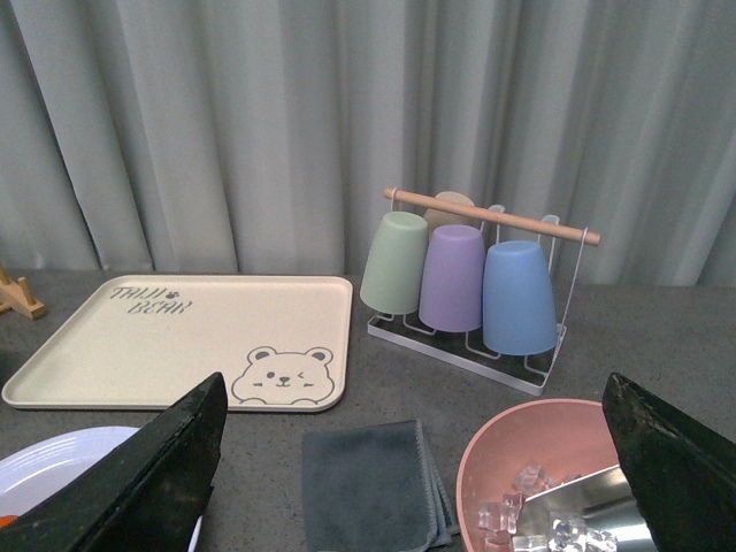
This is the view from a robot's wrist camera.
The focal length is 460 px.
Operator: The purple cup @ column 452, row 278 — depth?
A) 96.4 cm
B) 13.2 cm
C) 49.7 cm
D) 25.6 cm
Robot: C
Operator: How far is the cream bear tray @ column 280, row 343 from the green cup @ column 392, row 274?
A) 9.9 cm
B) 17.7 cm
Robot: B
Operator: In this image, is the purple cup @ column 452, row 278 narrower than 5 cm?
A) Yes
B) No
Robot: B
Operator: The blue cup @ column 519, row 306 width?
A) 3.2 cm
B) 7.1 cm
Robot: B
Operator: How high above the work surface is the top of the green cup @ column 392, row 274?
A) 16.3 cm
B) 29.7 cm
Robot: A
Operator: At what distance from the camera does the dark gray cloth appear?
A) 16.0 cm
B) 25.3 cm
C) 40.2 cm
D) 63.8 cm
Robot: C
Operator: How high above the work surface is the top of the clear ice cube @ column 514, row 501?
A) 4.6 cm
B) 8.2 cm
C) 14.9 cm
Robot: A
